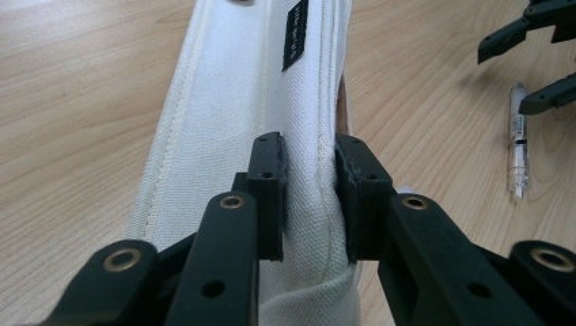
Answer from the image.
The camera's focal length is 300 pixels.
* **the point at 366,291 → the point at 477,83 length (mm):** 239
* **the point at 50,124 → the point at 300,232 length (mm):** 153
* **the point at 74,198 → the point at 337,14 length (mm):** 151
* **measured depth of the point at 436,208 (mm):** 72
